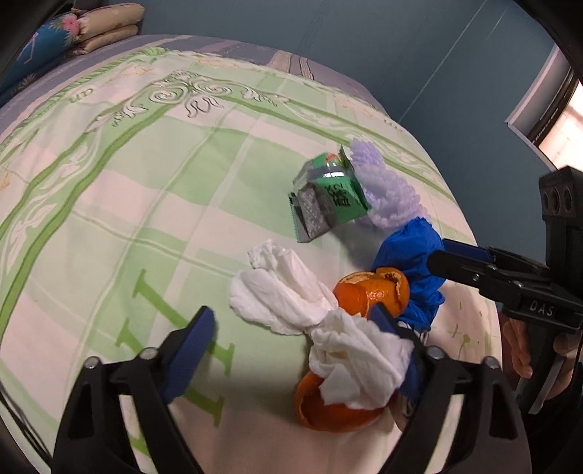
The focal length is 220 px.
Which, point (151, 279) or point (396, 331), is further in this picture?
point (151, 279)

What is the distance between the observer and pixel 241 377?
4.48 inches

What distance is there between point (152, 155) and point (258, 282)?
0.171 m

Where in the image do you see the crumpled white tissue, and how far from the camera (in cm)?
(287,292), 13.3 cm

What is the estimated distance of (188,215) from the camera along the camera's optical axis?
0.163m

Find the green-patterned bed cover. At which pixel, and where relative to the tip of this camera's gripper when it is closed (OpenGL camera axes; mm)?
(152, 190), offset (-119, 84, -31)

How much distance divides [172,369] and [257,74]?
21.51 inches

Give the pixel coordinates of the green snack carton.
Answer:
(328, 197)

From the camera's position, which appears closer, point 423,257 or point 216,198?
point 423,257

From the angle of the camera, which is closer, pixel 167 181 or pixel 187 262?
pixel 187 262

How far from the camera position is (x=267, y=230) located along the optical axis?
0.184 meters

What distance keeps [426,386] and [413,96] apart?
5.691 feet

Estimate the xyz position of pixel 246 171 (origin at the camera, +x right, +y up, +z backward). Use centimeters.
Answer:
(-4.5, 7.6, -21.3)

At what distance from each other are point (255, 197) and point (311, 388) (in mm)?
161

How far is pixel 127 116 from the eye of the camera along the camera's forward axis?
0.196 metres

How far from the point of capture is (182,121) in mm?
223

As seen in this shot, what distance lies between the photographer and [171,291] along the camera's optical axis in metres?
0.126

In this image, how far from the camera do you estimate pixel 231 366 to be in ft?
0.379

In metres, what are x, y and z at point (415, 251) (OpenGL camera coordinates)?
(0.096, -0.003, -0.154)

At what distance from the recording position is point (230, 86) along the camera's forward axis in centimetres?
31.7
